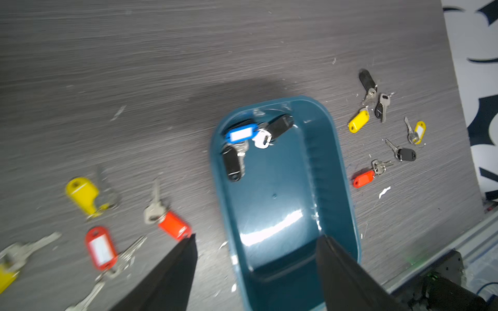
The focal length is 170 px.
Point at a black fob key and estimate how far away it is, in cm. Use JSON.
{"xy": [282, 123], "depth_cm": 26.1}
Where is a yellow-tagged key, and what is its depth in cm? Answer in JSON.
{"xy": [362, 118], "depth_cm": 31.7}
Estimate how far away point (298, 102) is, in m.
0.22
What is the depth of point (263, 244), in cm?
26.0
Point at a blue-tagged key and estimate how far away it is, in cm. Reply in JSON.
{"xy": [242, 133], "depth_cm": 22.9}
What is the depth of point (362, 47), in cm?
33.2
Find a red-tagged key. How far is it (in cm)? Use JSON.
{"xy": [99, 245], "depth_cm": 20.5}
